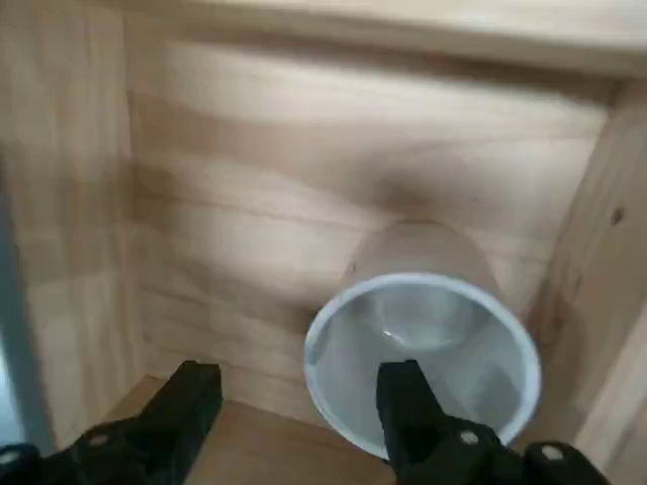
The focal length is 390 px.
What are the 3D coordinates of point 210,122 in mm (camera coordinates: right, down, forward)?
(-68, -73, 229)

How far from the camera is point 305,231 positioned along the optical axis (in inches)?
9.45

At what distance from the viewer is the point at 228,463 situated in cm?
26.3

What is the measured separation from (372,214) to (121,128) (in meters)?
0.161

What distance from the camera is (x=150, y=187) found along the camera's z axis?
254 millimetres

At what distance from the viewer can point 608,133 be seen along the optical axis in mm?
178

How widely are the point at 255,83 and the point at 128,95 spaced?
8.3 cm

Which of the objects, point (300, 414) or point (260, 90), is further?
point (300, 414)

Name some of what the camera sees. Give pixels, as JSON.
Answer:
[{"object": "white cup", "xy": [460, 337]}]

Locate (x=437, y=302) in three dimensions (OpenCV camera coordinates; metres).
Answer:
(0.062, 0.031, 0.217)

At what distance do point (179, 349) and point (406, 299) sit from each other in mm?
184

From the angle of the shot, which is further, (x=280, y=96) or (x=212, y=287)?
(x=212, y=287)

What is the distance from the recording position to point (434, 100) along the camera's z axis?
19.7 centimetres

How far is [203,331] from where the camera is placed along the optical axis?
0.289m

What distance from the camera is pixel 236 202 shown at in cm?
24.3

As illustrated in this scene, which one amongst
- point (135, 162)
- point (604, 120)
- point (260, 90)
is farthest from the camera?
point (135, 162)

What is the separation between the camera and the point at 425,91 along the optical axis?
196 millimetres

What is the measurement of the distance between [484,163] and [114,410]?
29.6 centimetres
